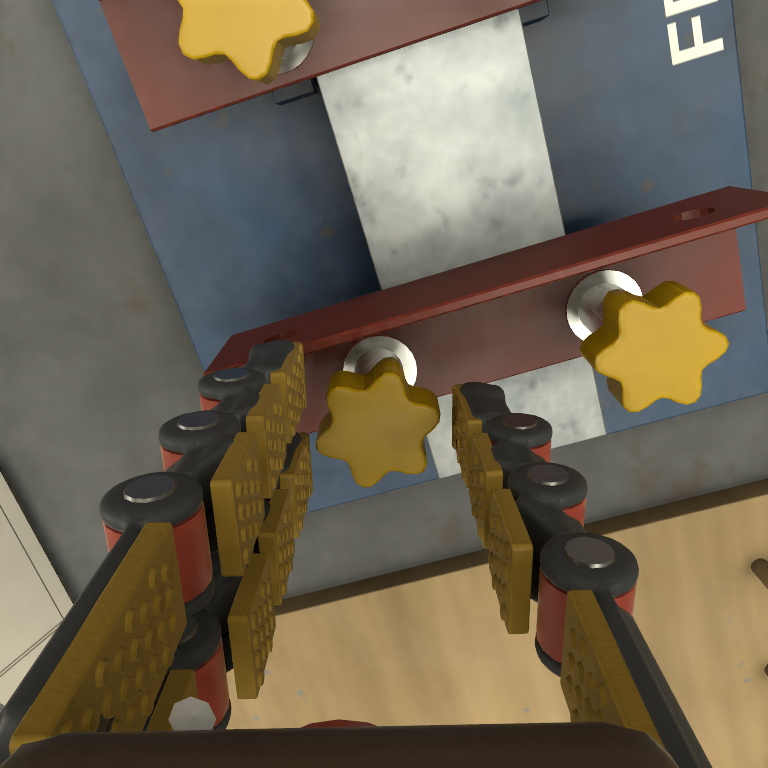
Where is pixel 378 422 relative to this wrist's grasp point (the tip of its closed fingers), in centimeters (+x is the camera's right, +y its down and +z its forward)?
(0.0, -0.6, 0.8)

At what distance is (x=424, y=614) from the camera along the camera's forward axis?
312 mm

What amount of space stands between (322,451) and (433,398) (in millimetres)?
32

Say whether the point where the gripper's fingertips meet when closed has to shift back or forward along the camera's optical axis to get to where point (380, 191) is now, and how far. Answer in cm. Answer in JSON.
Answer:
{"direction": "forward", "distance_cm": 4.0}

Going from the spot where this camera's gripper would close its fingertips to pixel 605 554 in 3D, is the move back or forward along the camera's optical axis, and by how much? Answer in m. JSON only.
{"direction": "back", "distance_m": 0.062}

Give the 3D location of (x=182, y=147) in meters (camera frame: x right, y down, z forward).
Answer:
(-0.072, -0.085, 0.246)

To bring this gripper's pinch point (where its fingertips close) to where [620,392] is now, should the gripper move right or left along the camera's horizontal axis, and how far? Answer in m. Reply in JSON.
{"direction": "right", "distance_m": 0.062}

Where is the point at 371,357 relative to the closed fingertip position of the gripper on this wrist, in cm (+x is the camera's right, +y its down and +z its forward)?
(-0.3, -2.4, 4.4)

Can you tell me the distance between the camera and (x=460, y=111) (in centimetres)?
20.1

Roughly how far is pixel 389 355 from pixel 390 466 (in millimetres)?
46

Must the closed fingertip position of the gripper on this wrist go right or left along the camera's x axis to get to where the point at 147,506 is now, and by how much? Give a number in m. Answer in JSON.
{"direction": "left", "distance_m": 0.033}

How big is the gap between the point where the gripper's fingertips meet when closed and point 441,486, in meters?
0.14

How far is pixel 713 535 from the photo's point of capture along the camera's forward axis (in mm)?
298

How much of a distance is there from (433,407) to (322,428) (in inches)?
1.19

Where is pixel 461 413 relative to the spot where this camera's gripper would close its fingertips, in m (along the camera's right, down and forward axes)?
(0.020, -0.009, 0.002)

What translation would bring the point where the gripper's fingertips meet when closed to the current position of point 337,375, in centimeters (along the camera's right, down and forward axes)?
(-1.1, -1.8, 1.4)

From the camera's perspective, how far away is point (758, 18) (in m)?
0.24

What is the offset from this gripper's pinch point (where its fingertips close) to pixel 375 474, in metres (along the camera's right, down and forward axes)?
(-0.001, 0.008, 0.014)

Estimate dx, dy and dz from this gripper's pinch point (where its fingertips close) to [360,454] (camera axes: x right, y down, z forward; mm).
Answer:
(-5, 3, 12)

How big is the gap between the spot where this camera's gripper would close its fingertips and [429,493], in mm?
142
